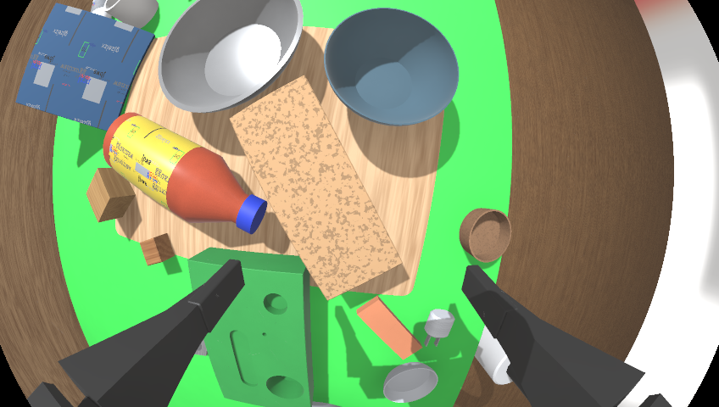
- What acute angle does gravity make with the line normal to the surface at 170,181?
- 3 degrees
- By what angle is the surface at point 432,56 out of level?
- 64 degrees
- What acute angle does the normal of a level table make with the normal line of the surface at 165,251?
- 90 degrees
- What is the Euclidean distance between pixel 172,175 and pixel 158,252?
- 105 mm
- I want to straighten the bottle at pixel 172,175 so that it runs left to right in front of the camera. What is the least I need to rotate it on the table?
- 25 degrees
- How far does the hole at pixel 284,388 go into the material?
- 30 mm
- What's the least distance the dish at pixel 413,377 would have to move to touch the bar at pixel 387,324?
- 12 mm
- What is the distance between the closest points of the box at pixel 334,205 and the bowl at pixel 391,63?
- 13 mm
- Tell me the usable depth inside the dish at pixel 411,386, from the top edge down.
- 16 mm
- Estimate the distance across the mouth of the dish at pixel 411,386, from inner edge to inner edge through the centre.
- 67 mm
